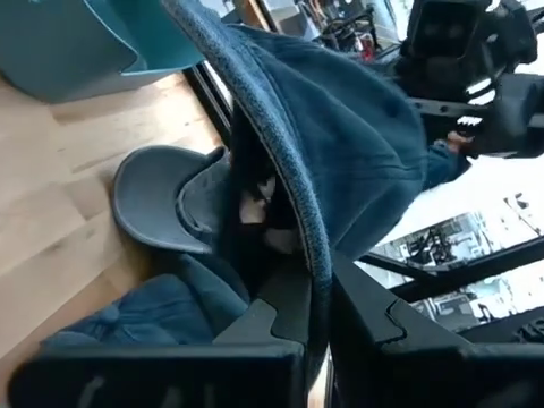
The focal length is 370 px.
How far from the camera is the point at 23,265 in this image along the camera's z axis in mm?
279

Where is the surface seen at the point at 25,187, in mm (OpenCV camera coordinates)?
(-202, -13, 307)

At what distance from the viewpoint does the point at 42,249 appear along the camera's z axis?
11.69 inches

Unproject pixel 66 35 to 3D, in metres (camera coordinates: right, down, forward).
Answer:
(-0.163, -0.133, 0.296)

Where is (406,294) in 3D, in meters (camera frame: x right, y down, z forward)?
(0.275, 0.185, 0.738)

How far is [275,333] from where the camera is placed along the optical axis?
0.06 m

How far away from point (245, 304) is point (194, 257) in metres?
0.08

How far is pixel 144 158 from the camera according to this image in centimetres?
42.1

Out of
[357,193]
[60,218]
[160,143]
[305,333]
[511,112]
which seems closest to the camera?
[305,333]

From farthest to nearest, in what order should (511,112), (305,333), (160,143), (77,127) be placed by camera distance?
(160,143) > (77,127) > (511,112) > (305,333)

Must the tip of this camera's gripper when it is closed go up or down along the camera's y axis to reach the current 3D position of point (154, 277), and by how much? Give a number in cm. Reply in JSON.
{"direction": "down", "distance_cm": 5.0}

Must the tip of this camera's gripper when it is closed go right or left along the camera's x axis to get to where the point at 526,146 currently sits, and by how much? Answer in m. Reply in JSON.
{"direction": "right", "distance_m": 0.171}

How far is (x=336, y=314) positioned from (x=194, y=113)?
59.5 centimetres

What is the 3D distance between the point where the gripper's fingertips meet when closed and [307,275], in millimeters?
24

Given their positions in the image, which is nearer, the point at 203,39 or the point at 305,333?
the point at 305,333

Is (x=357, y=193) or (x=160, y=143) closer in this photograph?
(x=357, y=193)

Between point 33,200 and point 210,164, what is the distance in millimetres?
224

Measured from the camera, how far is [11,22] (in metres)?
0.30

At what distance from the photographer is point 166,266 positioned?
0.37 metres

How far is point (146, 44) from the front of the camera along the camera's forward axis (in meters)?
0.54

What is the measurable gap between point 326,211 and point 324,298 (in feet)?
0.12

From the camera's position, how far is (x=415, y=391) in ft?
0.15

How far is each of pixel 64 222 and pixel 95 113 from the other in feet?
0.50

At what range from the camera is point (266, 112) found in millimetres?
85

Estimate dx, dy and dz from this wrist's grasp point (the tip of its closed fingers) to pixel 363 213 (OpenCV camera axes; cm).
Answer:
(1.7, -1.7, 1.6)

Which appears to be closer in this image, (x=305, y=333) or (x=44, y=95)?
(x=305, y=333)

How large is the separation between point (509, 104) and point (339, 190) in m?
0.20
